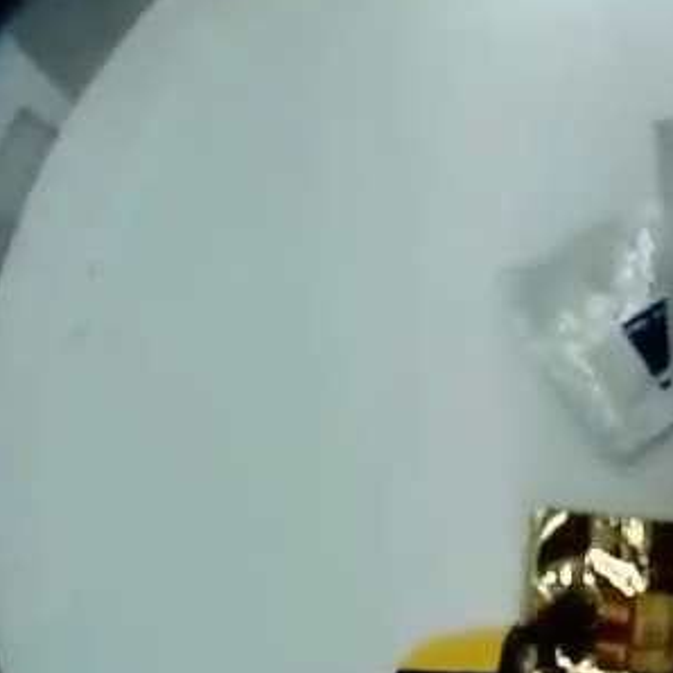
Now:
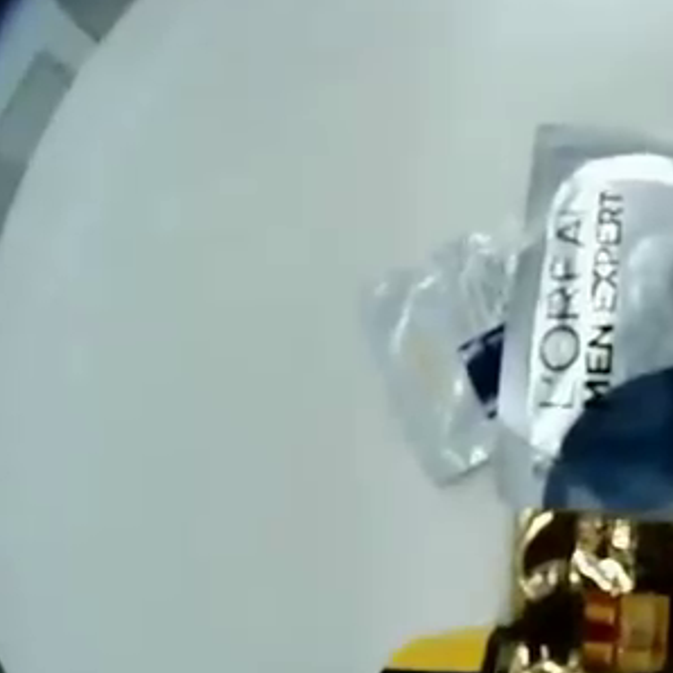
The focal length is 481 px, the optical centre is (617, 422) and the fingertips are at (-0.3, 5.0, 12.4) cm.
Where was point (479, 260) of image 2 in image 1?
[624, 244]
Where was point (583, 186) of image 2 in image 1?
out of view
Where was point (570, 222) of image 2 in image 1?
out of view
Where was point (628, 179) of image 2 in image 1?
out of view
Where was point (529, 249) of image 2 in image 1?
out of view
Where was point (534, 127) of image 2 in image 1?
[649, 125]
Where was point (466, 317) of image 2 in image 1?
[622, 296]
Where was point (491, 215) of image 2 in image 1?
[628, 203]
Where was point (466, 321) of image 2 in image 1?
[624, 300]
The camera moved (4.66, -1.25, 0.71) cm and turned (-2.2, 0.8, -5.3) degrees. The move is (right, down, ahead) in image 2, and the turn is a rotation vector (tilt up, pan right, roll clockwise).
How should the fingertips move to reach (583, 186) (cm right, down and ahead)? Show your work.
Match in image 1: out of view, so can't triangulate
Estimated depth ≈ 13.2 cm
Right of the camera ≈ -1.0 cm
Down from the camera ≈ -7.1 cm
Offset = (right, down, depth) − fingertips = (-1.0, -7.1, 13.2) − (-0.3, 5.0, 12.4) = (-0.7, -12.1, 0.8) cm
Between the fingers? no
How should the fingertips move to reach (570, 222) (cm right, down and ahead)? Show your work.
Match in image 1: out of view, so can't triangulate
Estimated depth ≈ 13.0 cm
Right of the camera ≈ -1.4 cm
Down from the camera ≈ -5.8 cm
Offset = (right, down, depth) − fingertips = (-1.4, -5.8, 13.0) − (-0.3, 5.0, 12.4) = (-1.1, -10.8, 0.6) cm
Between the fingers? no
